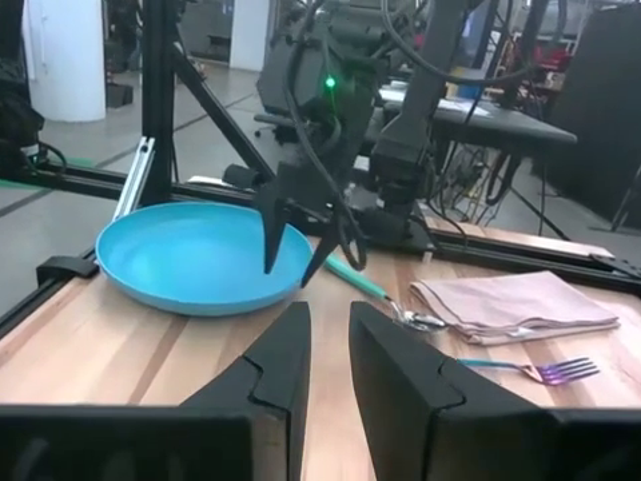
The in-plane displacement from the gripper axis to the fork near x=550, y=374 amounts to 9.9 in to the right and 8.6 in down.
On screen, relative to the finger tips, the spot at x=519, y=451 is lower.
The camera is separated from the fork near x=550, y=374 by 17.0 in.
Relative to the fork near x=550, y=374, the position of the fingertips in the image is higher.
